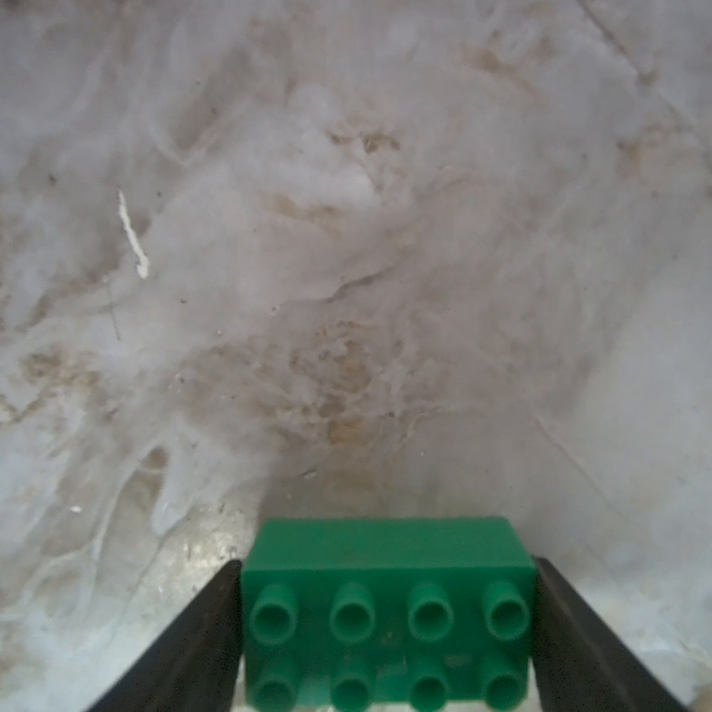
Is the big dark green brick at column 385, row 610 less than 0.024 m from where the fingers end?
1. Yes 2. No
1
